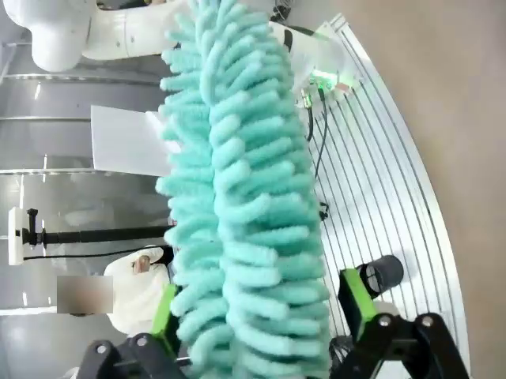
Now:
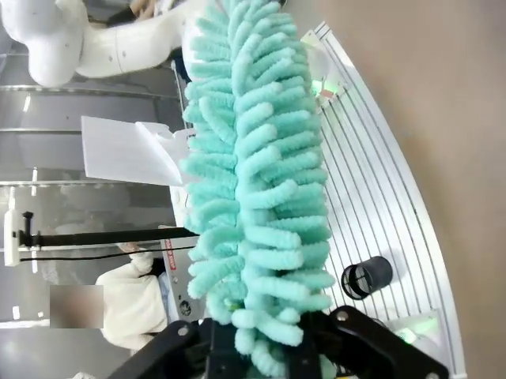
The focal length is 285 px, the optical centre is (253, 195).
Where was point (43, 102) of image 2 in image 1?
[54, 90]
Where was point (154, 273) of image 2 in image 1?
[163, 261]
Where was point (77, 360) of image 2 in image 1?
[85, 347]
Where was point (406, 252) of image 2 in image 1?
[418, 252]
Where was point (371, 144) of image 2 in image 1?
[386, 140]
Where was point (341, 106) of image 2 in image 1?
[357, 99]
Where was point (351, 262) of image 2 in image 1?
[362, 261]
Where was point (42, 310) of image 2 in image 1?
[50, 297]
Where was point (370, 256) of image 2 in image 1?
[381, 254]
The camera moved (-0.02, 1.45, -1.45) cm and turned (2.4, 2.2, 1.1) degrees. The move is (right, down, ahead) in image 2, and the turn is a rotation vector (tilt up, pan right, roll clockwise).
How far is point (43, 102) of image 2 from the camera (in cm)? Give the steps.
In image 1: (54, 90)
Lens distortion: too large to triangulate
Depth by eye ≈ 260.3 cm
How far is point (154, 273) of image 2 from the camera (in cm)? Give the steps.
In image 1: (163, 261)
Lens distortion: too large to triangulate
Depth by eye ≈ 174.8 cm
